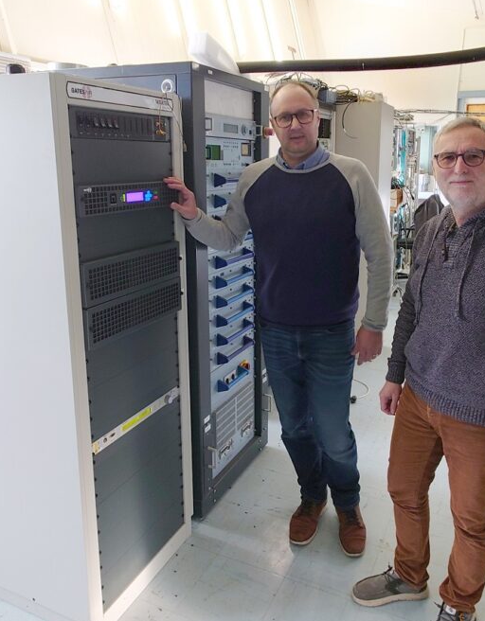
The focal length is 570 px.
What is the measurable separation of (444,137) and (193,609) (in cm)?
165

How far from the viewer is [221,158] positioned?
2259mm

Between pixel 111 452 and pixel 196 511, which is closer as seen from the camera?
pixel 111 452

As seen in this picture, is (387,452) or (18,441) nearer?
(18,441)

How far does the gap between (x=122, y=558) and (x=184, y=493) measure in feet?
1.32

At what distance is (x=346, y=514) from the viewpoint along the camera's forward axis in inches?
85.5

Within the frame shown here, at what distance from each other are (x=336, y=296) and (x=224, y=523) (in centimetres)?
110

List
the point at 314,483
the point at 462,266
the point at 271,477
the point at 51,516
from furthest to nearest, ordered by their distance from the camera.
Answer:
the point at 271,477
the point at 314,483
the point at 51,516
the point at 462,266

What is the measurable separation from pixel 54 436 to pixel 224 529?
96 centimetres

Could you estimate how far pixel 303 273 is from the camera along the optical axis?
1.91 metres

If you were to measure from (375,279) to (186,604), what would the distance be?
1.28 metres

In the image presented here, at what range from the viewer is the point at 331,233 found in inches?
73.7

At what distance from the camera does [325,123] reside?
4012 mm

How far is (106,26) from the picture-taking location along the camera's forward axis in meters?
4.07

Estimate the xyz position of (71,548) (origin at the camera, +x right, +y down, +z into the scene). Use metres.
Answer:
(-0.51, 0.71, 1.69)

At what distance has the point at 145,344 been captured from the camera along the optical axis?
187cm

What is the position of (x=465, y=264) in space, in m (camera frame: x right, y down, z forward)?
(0.57, -0.12, 1.45)

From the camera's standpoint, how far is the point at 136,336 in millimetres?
1821

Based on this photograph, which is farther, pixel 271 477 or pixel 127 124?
pixel 271 477

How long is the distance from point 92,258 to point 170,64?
32.6 inches

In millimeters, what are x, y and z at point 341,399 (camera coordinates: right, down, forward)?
(354, 320, 1999)

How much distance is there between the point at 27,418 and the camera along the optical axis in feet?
5.55

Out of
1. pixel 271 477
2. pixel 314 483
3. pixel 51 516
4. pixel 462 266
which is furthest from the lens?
pixel 271 477
